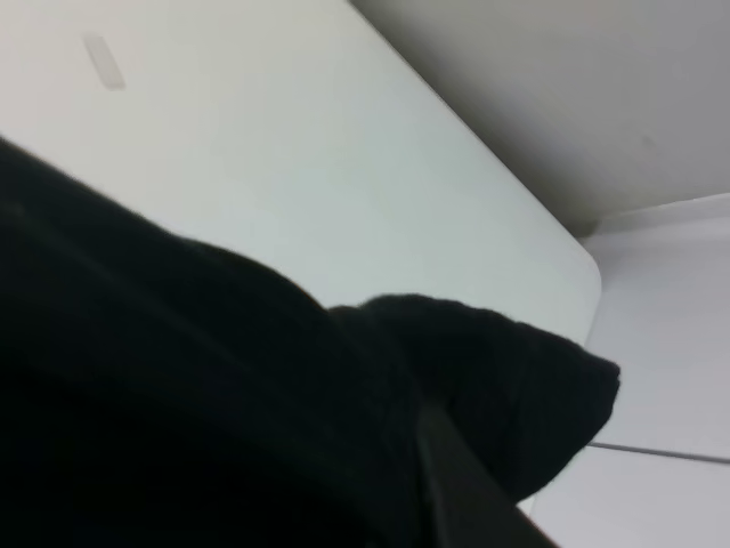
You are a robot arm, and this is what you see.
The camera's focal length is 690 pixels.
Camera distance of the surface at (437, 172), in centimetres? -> Maybe 53.0 cm.
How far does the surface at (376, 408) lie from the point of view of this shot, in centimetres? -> I'd say 11.2 cm.
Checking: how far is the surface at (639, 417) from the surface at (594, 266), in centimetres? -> The distance is about 15.6 cm.
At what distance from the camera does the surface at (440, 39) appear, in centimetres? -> I'd estimate 53.2 cm.
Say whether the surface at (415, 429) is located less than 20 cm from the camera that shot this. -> yep
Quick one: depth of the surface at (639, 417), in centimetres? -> 54.4 cm or so.
